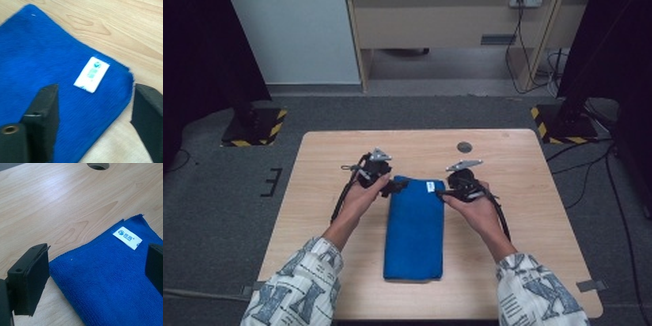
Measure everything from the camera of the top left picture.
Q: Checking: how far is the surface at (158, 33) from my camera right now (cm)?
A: 20.2 centimetres.
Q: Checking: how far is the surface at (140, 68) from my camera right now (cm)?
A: 18.1 centimetres.
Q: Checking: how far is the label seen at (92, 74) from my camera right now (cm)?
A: 17.3 centimetres.
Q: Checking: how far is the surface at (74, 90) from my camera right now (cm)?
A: 16.9 centimetres.
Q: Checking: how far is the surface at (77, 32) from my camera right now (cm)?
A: 21.0 centimetres.
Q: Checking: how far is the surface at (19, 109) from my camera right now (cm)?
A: 16.4 centimetres.
